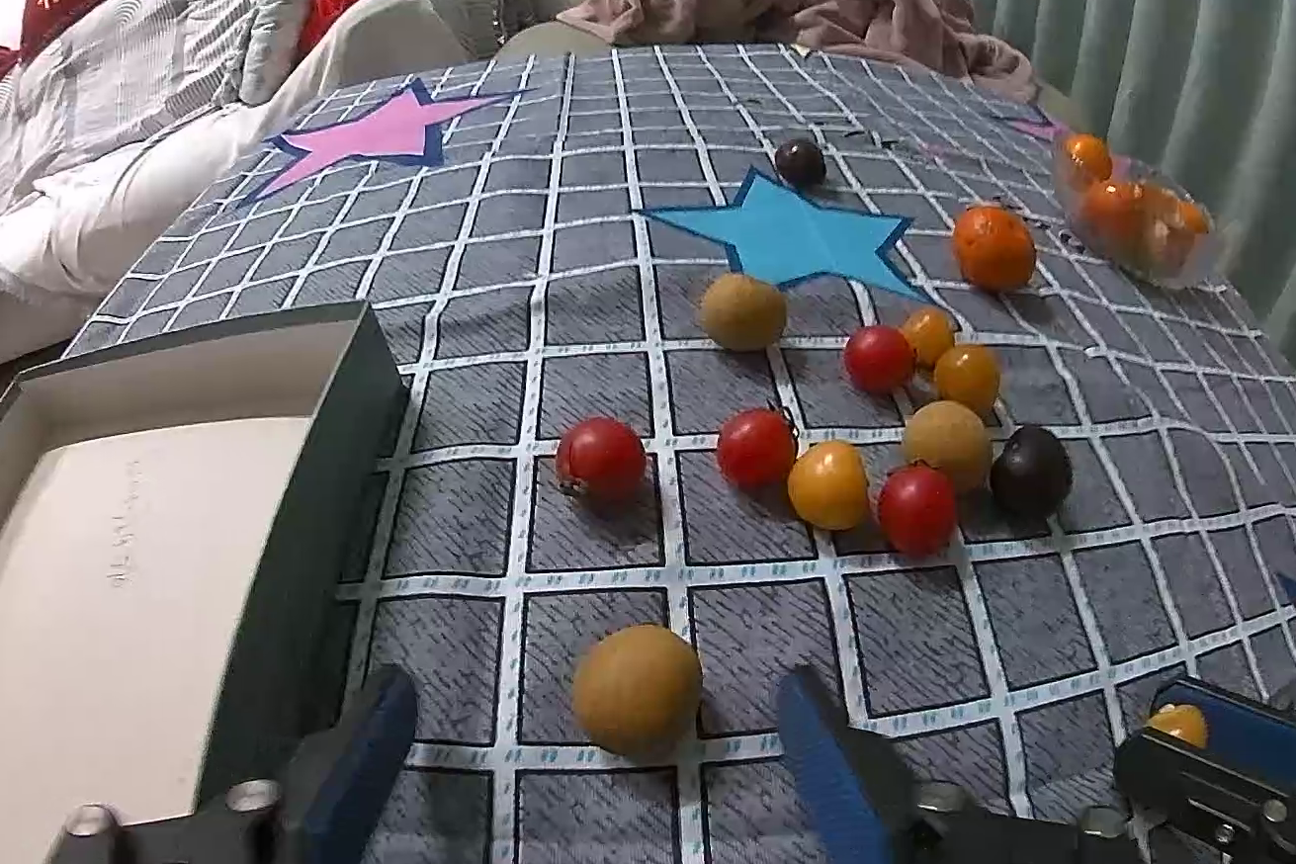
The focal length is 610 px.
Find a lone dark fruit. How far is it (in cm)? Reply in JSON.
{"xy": [800, 161], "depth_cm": 24.6}
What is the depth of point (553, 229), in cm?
24.1
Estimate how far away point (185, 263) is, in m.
0.28
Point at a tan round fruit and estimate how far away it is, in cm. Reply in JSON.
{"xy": [637, 705], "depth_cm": 10.7}
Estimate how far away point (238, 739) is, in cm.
9.9
